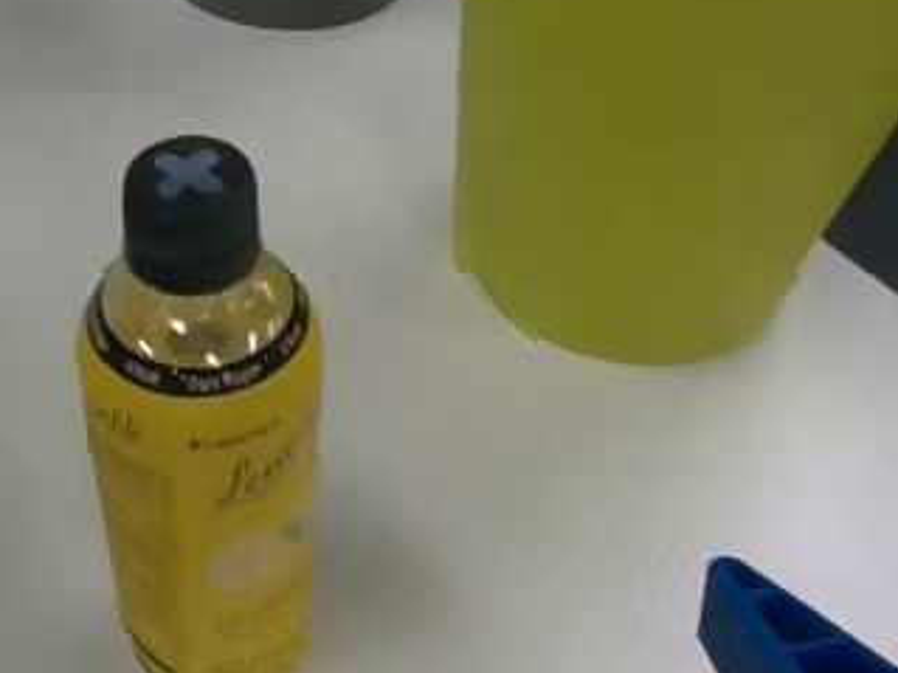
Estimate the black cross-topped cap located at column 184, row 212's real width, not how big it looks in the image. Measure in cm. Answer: 2.9 cm, roughly.
